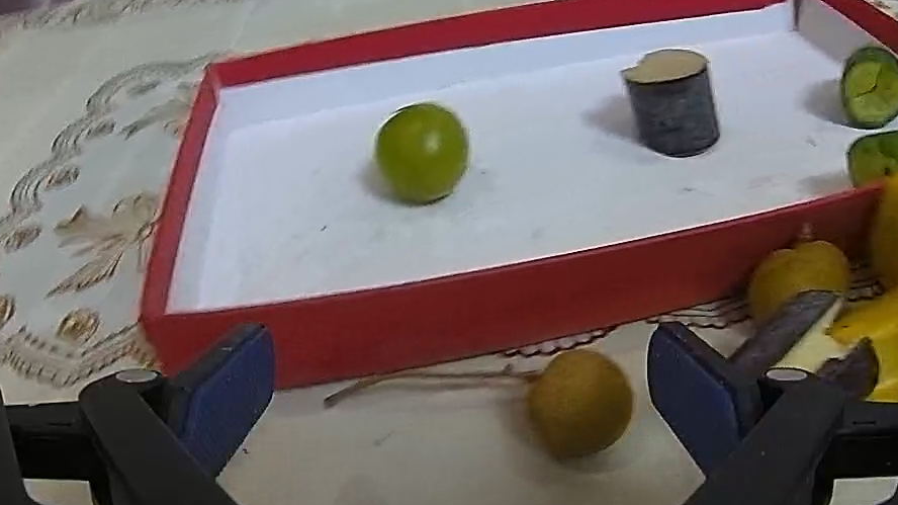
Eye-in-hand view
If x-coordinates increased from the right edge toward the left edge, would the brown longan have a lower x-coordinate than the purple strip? no
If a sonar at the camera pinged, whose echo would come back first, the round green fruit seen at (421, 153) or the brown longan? the brown longan
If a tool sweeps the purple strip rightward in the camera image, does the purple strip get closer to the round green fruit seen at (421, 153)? no
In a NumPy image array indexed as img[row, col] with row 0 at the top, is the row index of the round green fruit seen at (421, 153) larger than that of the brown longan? no
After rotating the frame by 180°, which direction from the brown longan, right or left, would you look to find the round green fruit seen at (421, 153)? right
